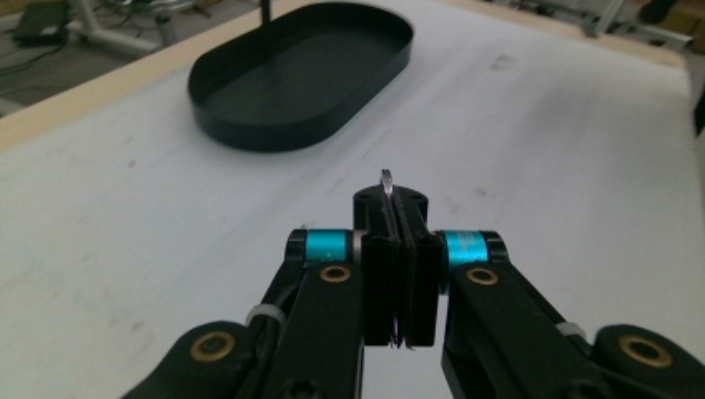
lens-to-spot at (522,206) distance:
28.8 centimetres
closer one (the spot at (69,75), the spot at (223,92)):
The spot at (223,92)
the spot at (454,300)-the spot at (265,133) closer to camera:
The spot at (454,300)
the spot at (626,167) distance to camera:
33.1 centimetres
